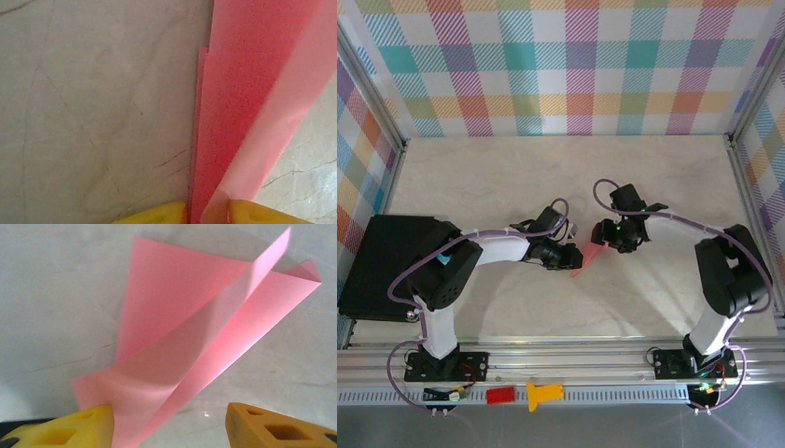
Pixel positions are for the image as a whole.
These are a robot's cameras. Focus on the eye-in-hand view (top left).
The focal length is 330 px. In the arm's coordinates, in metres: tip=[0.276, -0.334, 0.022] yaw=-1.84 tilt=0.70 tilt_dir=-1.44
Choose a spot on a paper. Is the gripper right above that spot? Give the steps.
Paper: pixel (276, 16)
Where the gripper would land: (205, 216)
Offset right in the picture ≈ 0.023 m
Offset up in the picture ≈ 0.055 m
Picture right, in the arm's axes = (cos(yaw), sin(yaw)) = (cos(-1.84), sin(-1.84)) = (-0.266, -0.964)
Picture up, in the arm's axes = (-sin(yaw), cos(yaw)) = (0.964, -0.266)
Move = offset right × picture right + offset up × picture up = 0.023 × (-0.266, -0.964) + 0.055 × (0.964, -0.266) = (0.047, -0.037) m
New position = tip + move = (0.276, -0.334) + (0.047, -0.037) = (0.323, -0.371) m
Length of the move = √(0.047² + (-0.037)²) = 0.060 m
Lined up (within 0.02 m)? 0.060 ≥ 0.02, so no
